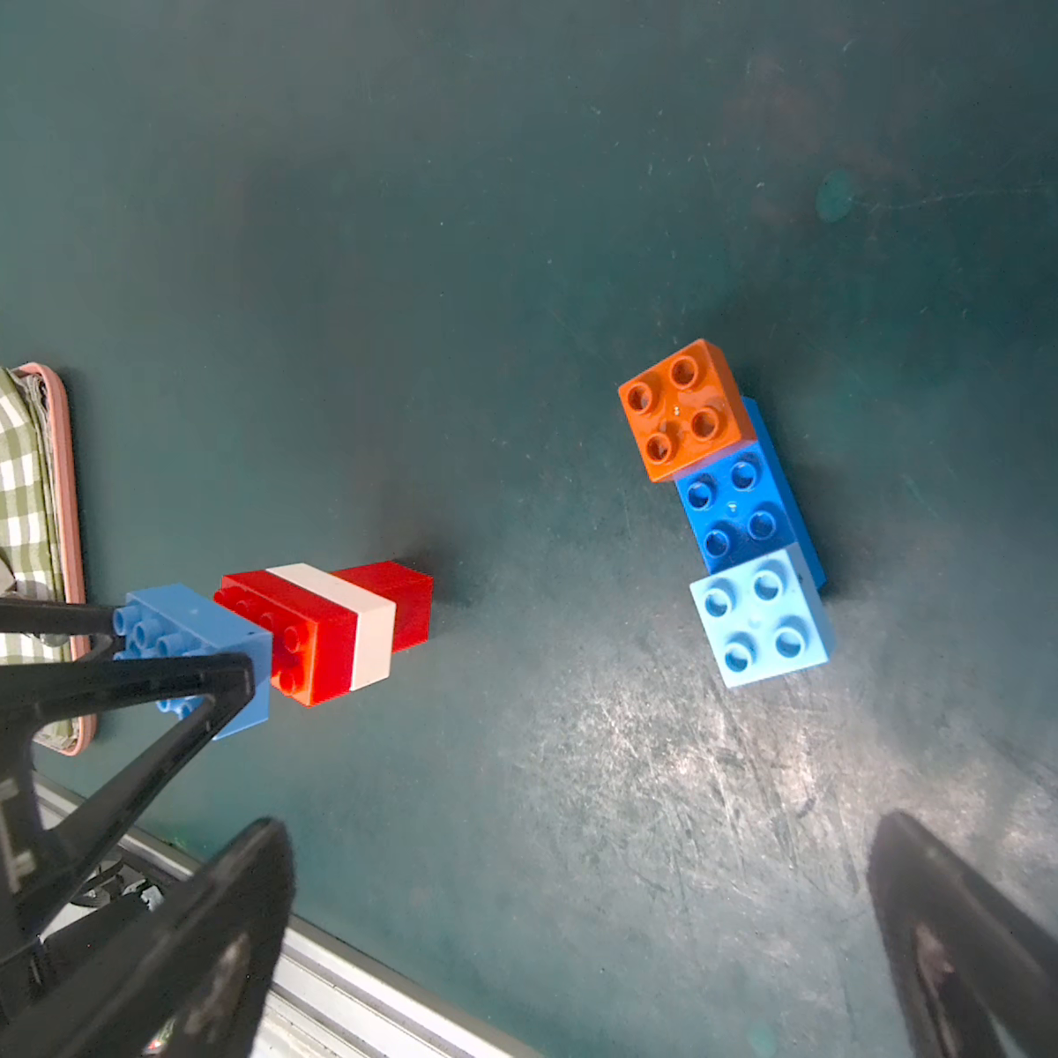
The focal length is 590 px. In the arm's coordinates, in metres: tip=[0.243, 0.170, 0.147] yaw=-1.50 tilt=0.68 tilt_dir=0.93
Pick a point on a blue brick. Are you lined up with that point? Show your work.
Blue brick: pixel (762, 611)
Where the gripper would land if it went straight down: (734, 691)
Error right in the picture ≈ 0.008 m
Error up in the picture ≈ 0.024 m
Picture right, in the arm's axes = (cos(yaw), sin(yaw)) = (cos(-1.50), sin(-1.50)) = (0.071, -0.997)
Picture up, in the arm's axes = (-sin(yaw), cos(yaw)) = (0.997, 0.071)
Move = error right * picture right + error up * picture up = 0.008 * (0.071, -0.997) + 0.024 * (0.997, 0.071) = (0.024, -0.006) m
New position = tip + move = (0.243, 0.170) + (0.024, -0.006) = (0.267, 0.164) m
Length of the move = sqrt(0.024^2 + (-0.006)^2) = 0.025 m
Lined up (within 0.02 m)? 0.025 >= 0.02, so no
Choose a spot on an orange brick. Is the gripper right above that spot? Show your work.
Orange brick: pixel (686, 413)
Where the gripper would land if it went straight down: (734, 691)
Error right in the picture ≈ -0.015 m
Error up in the picture ≈ 0.079 m
Picture right, in the arm's axes = (cos(yaw), sin(yaw)) = (cos(-1.50), sin(-1.50)) = (0.071, -0.997)
Picture up, in the arm's axes = (-sin(yaw), cos(yaw)) = (0.997, 0.071)
Move = error right * picture right + error up * picture up = -0.015 * (0.071, -0.997) + 0.079 * (0.997, 0.071) = (0.078, 0.021) m
New position = tip + move = (0.243, 0.170) + (0.078, 0.021) = (0.321, 0.191) m
Length of the move = sqrt(0.078^2 + 0.021^2) = 0.081 m
Lined up (within 0.02 m)? 0.081 >= 0.02, so no
